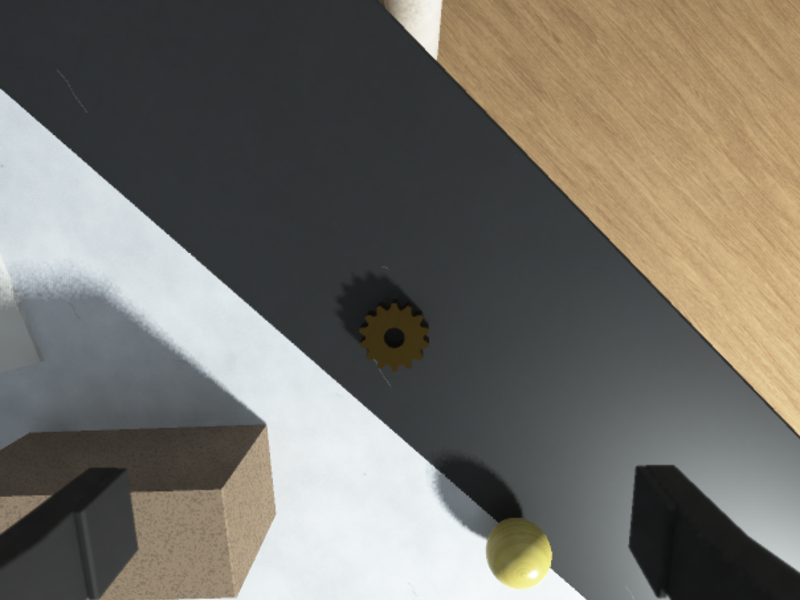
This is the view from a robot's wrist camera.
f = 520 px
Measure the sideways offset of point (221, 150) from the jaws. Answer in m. 0.114 m left
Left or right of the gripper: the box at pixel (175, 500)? left
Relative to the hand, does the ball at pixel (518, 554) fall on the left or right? right
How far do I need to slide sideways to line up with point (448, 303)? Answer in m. 0.024 m right
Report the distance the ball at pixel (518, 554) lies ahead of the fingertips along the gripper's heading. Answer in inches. ~7.2 in
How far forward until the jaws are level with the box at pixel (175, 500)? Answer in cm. ~14.4 cm
